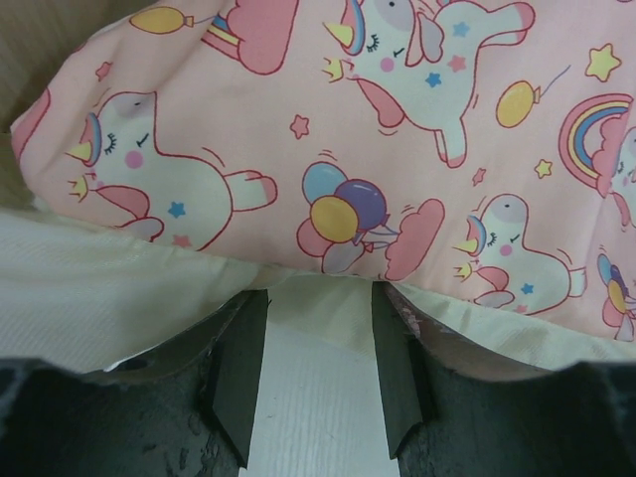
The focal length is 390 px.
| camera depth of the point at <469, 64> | 5 inches. |
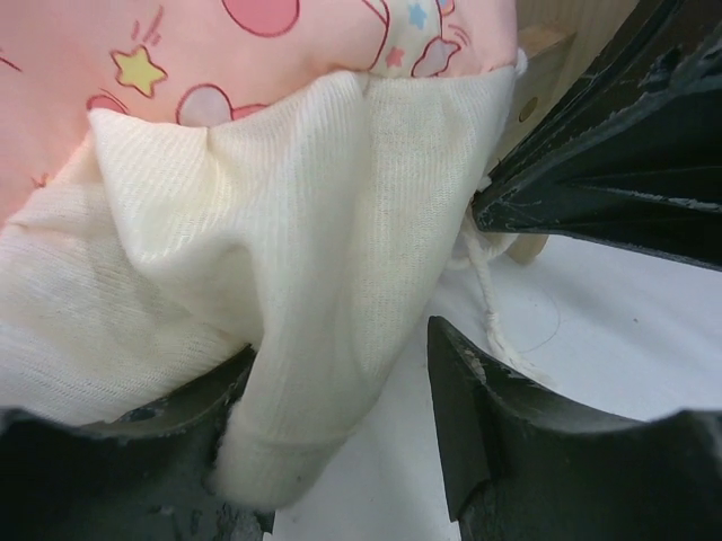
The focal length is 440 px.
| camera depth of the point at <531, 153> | 5 inches. |
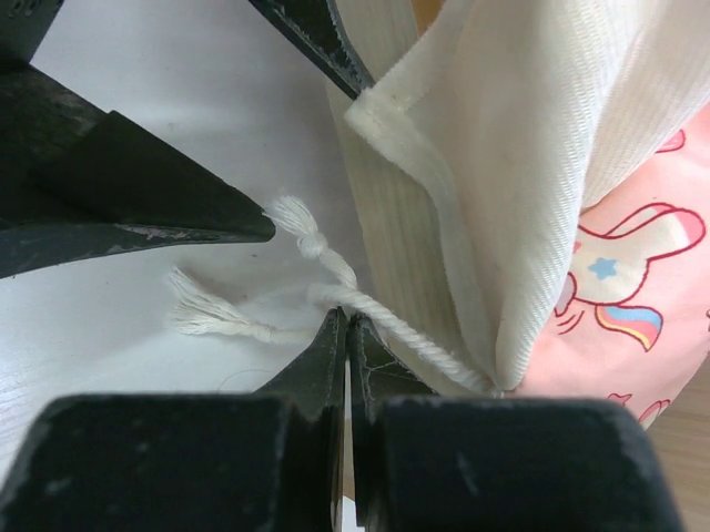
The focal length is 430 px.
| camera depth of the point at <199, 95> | 8 inches. |
